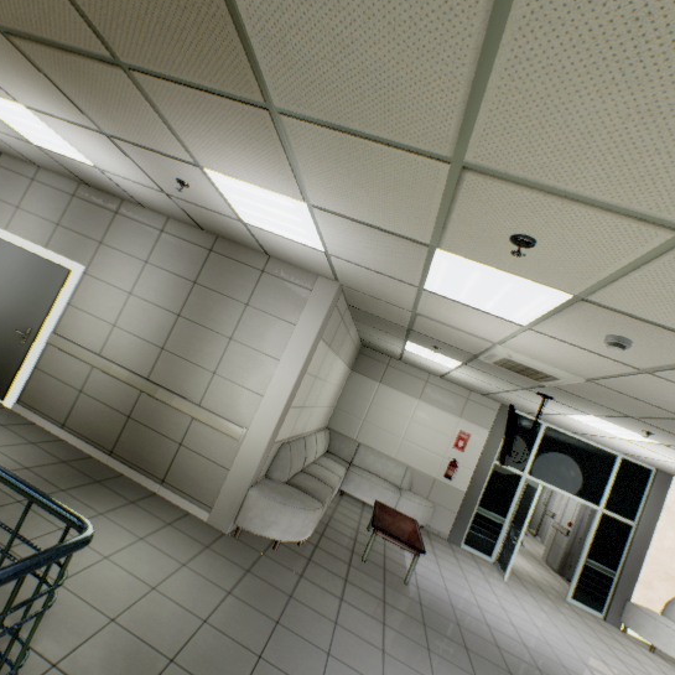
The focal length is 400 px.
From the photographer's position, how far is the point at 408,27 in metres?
1.34

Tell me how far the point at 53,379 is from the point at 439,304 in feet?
16.8

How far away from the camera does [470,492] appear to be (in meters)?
9.05

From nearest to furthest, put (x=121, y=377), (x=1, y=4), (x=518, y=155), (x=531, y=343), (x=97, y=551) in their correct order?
(x=518, y=155) → (x=1, y=4) → (x=97, y=551) → (x=531, y=343) → (x=121, y=377)

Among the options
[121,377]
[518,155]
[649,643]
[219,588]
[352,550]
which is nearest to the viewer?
[518,155]

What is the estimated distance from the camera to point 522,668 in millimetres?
4732

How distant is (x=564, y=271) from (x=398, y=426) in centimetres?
748

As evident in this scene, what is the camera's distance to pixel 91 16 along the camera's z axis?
1.94m

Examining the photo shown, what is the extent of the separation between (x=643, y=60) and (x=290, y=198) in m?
2.33

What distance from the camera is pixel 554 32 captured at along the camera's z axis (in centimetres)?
118

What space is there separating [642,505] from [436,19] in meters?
10.6

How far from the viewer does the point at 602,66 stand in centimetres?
122

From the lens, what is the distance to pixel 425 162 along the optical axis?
6.52 feet

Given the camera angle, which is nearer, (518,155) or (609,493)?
(518,155)

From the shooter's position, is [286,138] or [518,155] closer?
[518,155]

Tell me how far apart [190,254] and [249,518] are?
11.4 feet

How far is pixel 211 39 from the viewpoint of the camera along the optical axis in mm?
1754

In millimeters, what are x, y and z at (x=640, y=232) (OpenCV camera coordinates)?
(1354, -472, 1845)

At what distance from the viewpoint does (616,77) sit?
1.23 m

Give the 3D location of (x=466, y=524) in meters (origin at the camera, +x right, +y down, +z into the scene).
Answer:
(2.83, 4.15, 8.94)

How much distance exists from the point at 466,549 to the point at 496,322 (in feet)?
23.1

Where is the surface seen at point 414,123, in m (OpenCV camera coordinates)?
(0.33, -0.94, 1.75)
